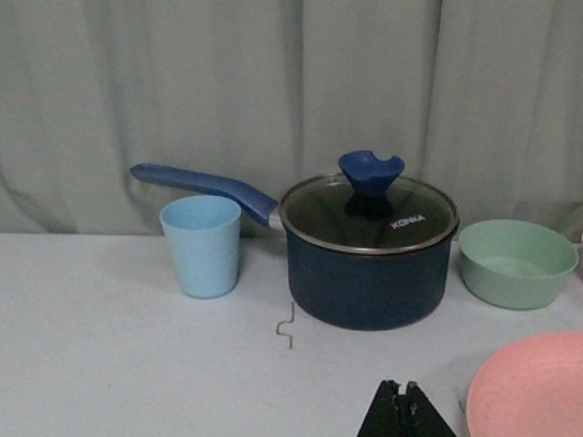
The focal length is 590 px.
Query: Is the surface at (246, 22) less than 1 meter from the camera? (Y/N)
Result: Y
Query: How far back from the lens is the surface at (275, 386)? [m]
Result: Depth: 0.47 meters.
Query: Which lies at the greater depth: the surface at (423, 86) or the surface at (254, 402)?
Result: The surface at (423, 86) sits farther back.
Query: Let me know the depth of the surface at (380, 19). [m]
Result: About 0.53 meters.
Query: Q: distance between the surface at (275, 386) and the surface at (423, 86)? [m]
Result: Somewhere around 0.31 meters.
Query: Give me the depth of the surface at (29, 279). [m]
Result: Around 0.62 meters.
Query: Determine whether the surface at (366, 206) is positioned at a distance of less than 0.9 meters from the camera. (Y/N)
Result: Y
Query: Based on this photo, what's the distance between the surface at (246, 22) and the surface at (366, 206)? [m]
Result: The distance is about 0.20 meters.
